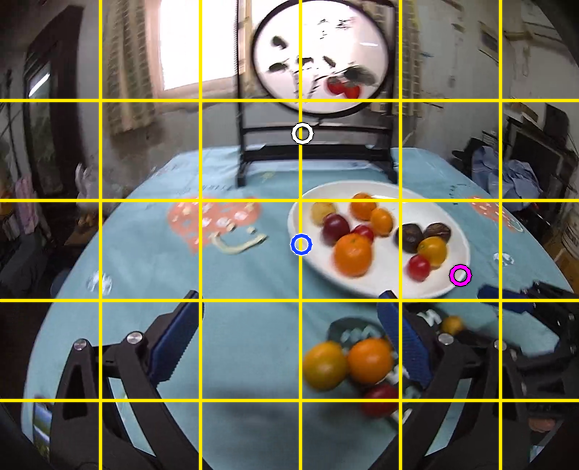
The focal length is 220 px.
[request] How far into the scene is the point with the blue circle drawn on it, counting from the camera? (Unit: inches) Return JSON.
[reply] {"answer_in": 9.6}
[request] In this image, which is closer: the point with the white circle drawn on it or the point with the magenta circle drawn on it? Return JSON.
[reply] {"answer": "point with the magenta circle drawn on it"}
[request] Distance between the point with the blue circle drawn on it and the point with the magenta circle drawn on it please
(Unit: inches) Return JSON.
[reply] {"answer_in": 7.5}
